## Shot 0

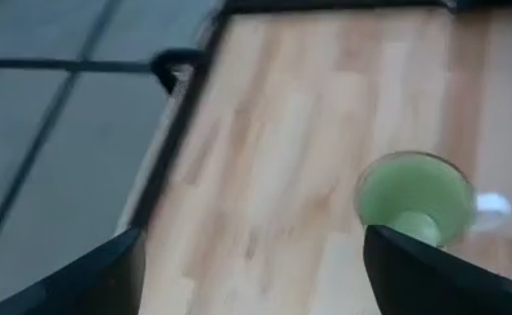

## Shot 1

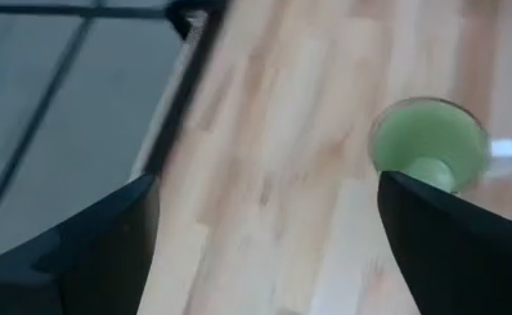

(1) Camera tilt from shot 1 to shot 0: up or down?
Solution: up
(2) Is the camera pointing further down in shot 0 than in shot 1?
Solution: no
